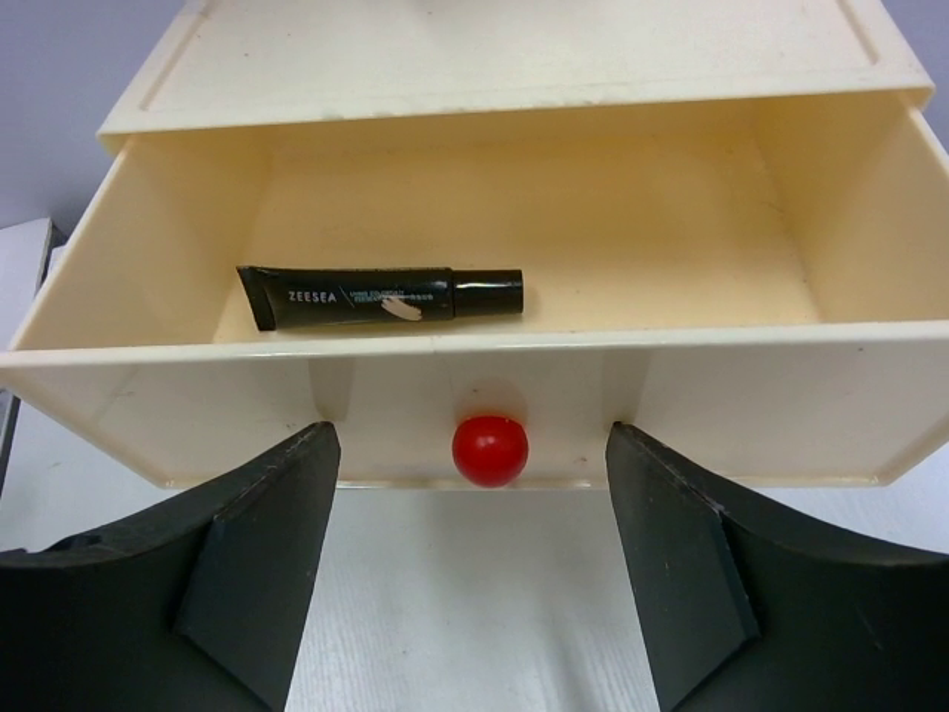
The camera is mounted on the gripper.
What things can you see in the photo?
I can see an open cream drawer, a red knob, a black tube and two dark gripper fingers.
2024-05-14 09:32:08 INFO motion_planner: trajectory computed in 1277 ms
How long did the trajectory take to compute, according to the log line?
The trajectory took 1277 ms to compute.
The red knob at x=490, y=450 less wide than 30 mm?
Yes.
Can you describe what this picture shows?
A black ZEESEA tube lies in an open cream drawer with a round red knob, while two dark gripper fingers reach in from the bottom of the view.
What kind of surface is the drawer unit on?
It is on a pale, whitish surface.
